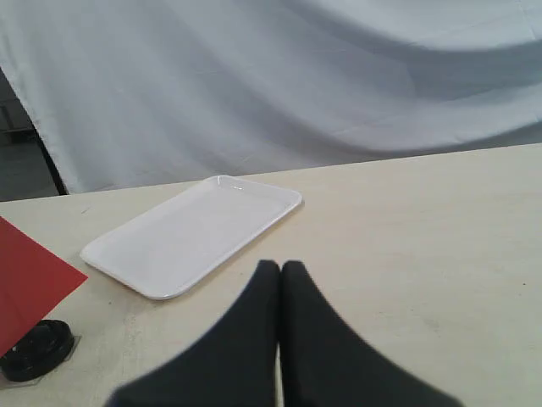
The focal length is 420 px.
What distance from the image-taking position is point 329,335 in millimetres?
78

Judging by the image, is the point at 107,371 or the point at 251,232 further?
the point at 251,232

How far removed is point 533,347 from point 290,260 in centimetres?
22.5

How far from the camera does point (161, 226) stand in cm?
56.0

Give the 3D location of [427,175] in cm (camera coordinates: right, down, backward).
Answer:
(21.6, -1.5, -57.8)

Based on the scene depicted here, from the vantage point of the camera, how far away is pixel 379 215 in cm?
50.4

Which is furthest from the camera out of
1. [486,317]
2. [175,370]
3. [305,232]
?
[305,232]

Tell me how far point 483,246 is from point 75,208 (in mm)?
575

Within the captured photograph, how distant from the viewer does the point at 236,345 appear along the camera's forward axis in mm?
73

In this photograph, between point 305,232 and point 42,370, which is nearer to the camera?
point 42,370

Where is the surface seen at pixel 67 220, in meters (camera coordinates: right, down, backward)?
(-0.303, 0.052, -0.630)

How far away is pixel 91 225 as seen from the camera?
60.5 cm

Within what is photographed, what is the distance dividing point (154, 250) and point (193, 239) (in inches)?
1.89

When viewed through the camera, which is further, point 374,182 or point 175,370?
point 374,182

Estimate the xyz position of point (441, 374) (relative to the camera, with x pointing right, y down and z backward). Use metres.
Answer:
(0.125, 0.137, -0.307)

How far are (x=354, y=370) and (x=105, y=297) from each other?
1.416ft

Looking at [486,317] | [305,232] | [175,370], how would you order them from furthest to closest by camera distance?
[305,232] > [486,317] > [175,370]

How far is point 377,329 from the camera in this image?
352 mm

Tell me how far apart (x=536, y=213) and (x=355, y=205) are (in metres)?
0.20

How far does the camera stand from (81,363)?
368 millimetres

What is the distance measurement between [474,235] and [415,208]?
0.259 ft

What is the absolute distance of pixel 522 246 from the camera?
0.42m

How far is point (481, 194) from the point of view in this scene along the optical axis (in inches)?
20.24
